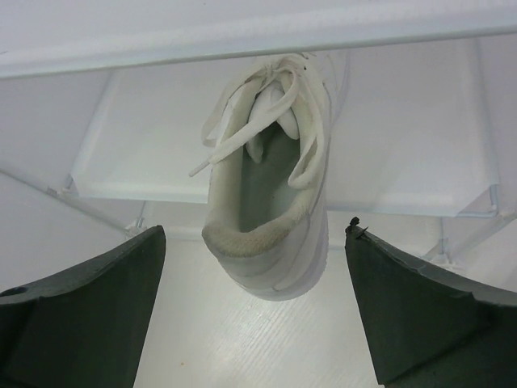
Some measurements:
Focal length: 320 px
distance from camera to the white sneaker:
147 millimetres.
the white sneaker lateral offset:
5 millimetres right.
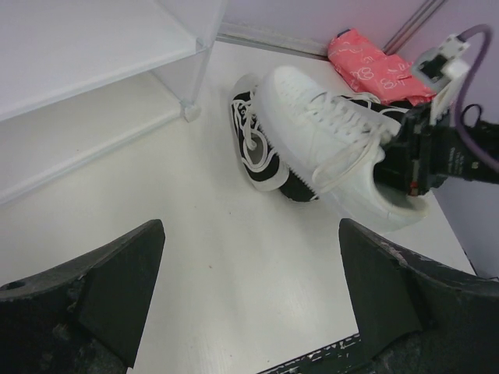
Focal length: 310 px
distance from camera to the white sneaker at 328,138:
391 millimetres.
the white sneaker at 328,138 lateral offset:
100 millimetres right.
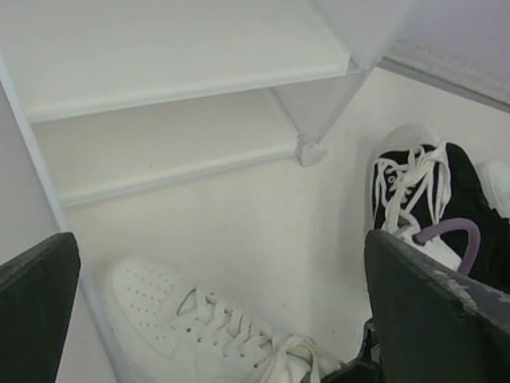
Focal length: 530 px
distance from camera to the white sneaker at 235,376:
421 millimetres.
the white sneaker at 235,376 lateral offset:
10 millimetres right.
